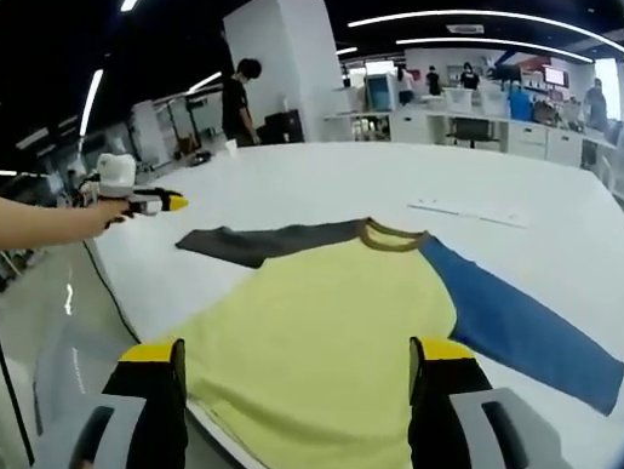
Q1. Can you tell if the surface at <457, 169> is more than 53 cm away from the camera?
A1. Yes.

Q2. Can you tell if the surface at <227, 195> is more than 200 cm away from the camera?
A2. No.

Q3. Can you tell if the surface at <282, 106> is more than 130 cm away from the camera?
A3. Yes.

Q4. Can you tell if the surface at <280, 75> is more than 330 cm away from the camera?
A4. No.

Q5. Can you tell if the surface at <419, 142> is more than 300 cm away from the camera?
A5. No.

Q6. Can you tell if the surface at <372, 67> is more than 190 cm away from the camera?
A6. Yes.

